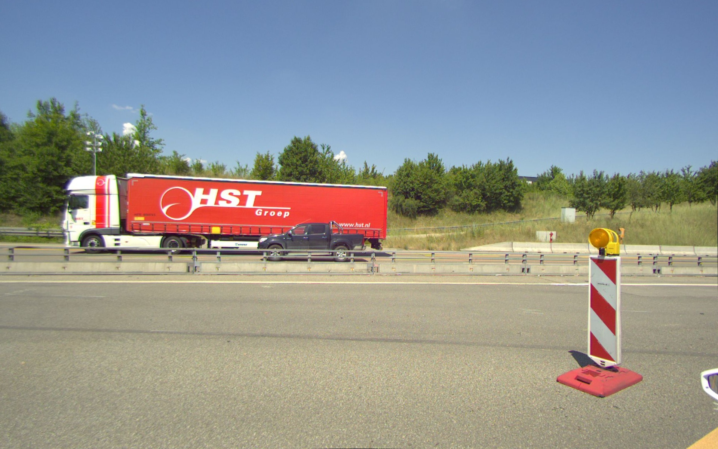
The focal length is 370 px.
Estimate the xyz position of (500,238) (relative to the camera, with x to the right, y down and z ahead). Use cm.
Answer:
(1141, 85, 3034)

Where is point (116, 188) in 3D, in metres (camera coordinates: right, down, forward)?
(-12.48, -1.88, 18.77)

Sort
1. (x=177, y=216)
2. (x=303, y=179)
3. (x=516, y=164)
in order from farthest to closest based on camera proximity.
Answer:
(x=516, y=164) → (x=303, y=179) → (x=177, y=216)

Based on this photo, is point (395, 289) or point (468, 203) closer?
point (395, 289)

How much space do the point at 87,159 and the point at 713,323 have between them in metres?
38.8

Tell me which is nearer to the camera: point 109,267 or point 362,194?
point 109,267

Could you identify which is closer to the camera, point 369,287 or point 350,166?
point 369,287

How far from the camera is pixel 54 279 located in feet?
29.6

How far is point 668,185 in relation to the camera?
145 feet

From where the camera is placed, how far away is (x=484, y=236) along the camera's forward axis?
33.4 metres

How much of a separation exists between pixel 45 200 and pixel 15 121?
33.1 ft

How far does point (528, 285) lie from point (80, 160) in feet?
116

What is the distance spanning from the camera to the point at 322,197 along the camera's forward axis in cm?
2052

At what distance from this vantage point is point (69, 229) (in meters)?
26.4

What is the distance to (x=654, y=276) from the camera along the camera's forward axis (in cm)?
1298

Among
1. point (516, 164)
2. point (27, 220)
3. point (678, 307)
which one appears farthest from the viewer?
point (516, 164)

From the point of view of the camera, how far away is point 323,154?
44945 millimetres

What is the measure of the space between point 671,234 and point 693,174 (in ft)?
69.9

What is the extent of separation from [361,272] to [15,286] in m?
8.46

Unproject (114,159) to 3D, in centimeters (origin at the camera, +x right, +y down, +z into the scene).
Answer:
(-2106, -550, 3132)

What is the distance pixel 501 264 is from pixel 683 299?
5912mm

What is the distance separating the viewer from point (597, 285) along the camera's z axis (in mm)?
3877

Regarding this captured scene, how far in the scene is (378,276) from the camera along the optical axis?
1111cm
